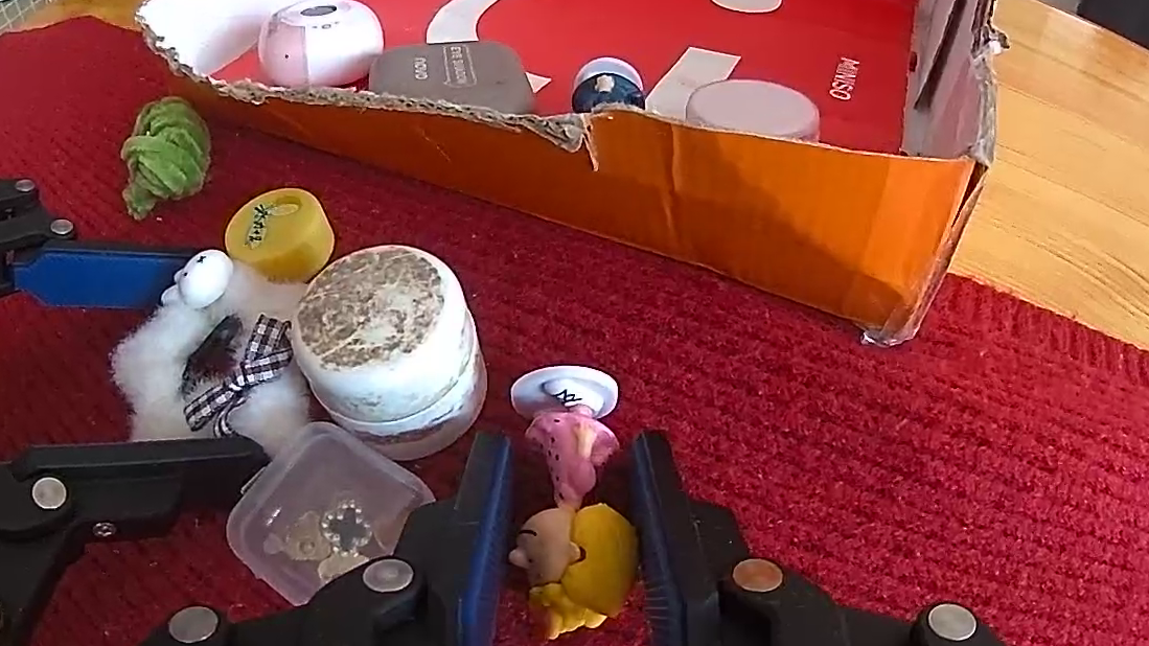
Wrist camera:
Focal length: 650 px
Question: Is the white round container at 388,353 broader than 6 cm? Return a boolean.
Answer: False

Question: Across the image, toward the white round container at 388,353, which way does the yellow-haired figurine at 579,561 need to go? Left or right?
Answer: left

Question: For reaching the white round container at 388,353, does the yellow-haired figurine at 579,561 go up or down in the picture?
Answer: up

Question: To head to the yellow-haired figurine at 579,561, should the white round disc at 556,387 move down or up in the image?
Answer: down

